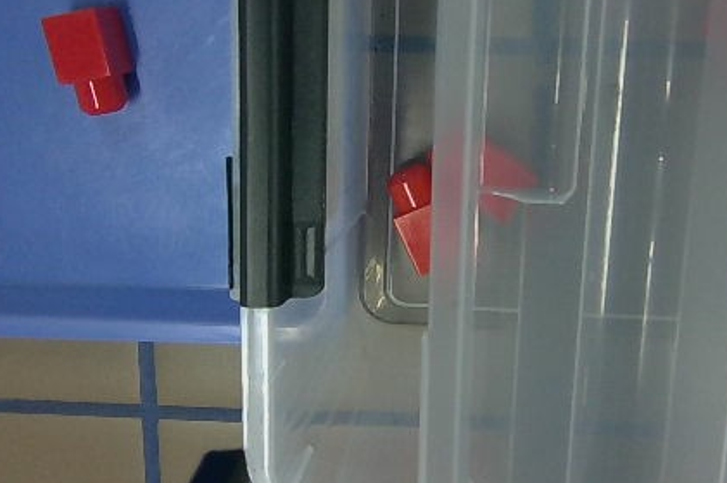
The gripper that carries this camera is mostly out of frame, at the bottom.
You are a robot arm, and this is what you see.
Operator: Tell me whether the red block located at (88, 47) is above or below the gripper axis in the wrist view, and how far.
Robot: In the wrist camera image, the vertical offset of the red block located at (88, 47) from the gripper's pointing line is 0.095 metres up.
Operator: Relative to my fingertips, how far to the side is the red block located at (88, 47)?
Robot: Lining my fingers up with the red block located at (88, 47) takes a sideways move of 0.196 metres to the left.
Operator: In gripper-forward terms, how far away is the red block located at (88, 47) from the tips?
Robot: Depth-wise, along the approach, the red block located at (88, 47) lies in front of the fingers by 0.281 metres.
